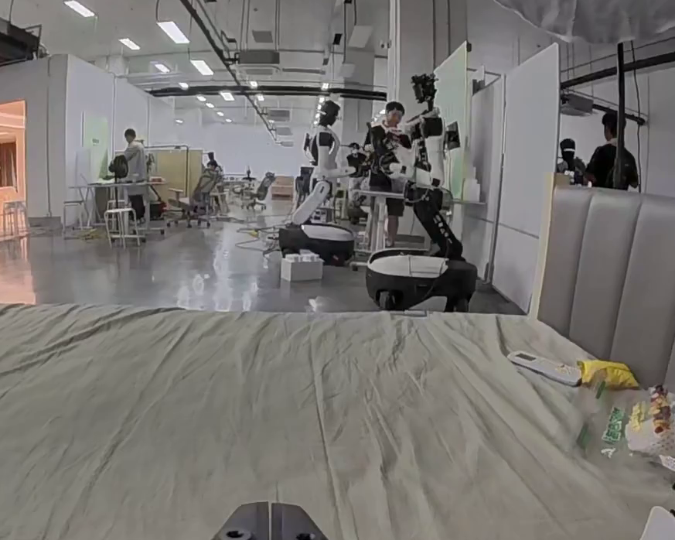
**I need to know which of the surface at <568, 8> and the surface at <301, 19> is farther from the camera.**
The surface at <301, 19>

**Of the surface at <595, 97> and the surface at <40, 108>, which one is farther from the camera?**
The surface at <595, 97>

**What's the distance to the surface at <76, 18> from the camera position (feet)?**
19.6 feet

